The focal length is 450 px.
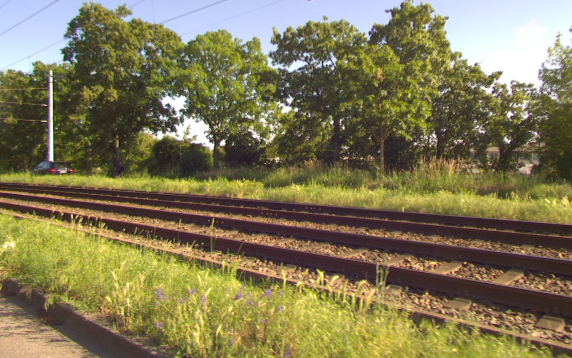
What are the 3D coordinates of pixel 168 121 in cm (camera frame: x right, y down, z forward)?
(-996, -475, 3877)

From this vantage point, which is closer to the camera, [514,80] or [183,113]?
[514,80]

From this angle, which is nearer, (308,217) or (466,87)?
(308,217)

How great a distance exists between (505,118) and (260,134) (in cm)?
2468

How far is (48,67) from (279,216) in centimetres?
4771

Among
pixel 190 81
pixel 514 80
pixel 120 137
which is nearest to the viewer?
pixel 514 80

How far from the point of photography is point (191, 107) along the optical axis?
125 feet

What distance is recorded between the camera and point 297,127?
35361 millimetres

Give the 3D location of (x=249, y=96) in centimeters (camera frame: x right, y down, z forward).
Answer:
(-297, -642, 3641)

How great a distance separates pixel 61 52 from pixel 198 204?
26.7m

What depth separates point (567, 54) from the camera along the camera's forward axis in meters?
21.0

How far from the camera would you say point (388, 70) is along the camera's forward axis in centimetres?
1941

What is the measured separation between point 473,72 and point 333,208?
1768 cm

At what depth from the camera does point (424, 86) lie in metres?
22.9

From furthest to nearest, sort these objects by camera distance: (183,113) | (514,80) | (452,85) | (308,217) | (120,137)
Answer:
(183,113)
(120,137)
(514,80)
(452,85)
(308,217)

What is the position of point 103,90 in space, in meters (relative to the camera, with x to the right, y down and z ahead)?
(-13.40, -6.30, 33.44)

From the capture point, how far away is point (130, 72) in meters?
33.2

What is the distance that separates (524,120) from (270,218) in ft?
66.4

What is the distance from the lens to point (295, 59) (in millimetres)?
29130

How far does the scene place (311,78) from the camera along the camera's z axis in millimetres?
29209

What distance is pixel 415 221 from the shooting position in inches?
363

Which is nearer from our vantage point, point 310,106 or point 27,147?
point 310,106

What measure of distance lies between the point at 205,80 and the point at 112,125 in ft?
25.6
